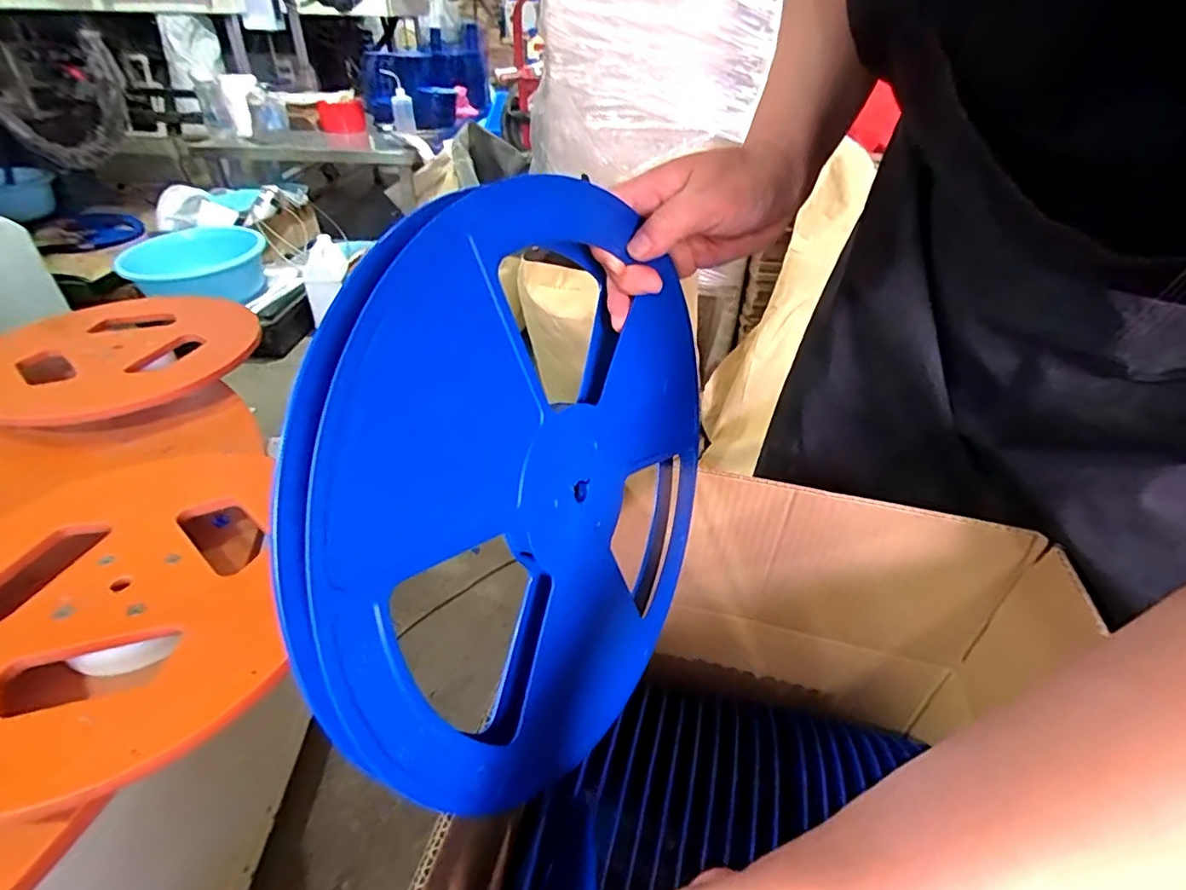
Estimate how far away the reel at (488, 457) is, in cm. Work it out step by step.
Edge pixels: (529, 173), (435, 810)
Physical size: about 36.3 cm
Apparent size = sqrt((529 - 435)^2 + (810 - 173)^2) = 644 px
Focal length: about 580 px
Distance from the camera = focal length * physical size / apparent size = 580 * 36.3 / 644 = 32.7 cm
